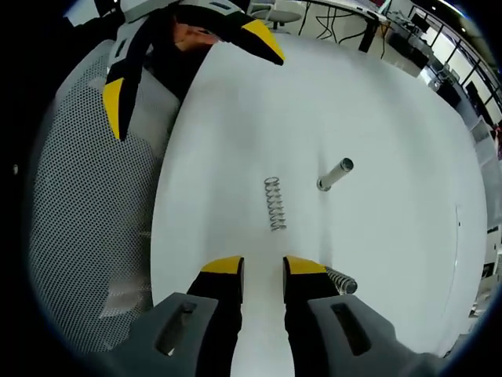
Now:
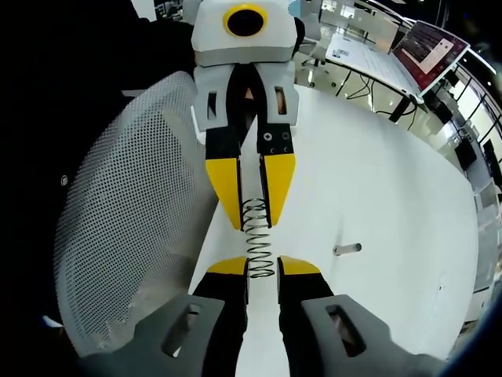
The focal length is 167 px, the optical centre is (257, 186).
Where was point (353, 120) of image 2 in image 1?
[314, 51]
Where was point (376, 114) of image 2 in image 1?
[342, 45]
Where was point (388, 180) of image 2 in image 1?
[369, 101]
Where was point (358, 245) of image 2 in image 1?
[347, 160]
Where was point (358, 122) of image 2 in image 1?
[320, 53]
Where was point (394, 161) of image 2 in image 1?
[372, 85]
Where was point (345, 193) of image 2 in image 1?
[317, 115]
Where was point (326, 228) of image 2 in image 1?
[301, 158]
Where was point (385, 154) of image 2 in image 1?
[359, 78]
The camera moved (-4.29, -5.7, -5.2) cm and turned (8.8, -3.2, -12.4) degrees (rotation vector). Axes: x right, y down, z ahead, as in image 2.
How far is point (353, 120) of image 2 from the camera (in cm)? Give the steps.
In image 1: (314, 51)
Lens distortion: too large to triangulate
Estimated depth ≈ 35.2 cm
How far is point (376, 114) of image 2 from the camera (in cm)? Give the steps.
In image 1: (342, 45)
Lens distortion: too large to triangulate
Estimated depth ≈ 38.0 cm
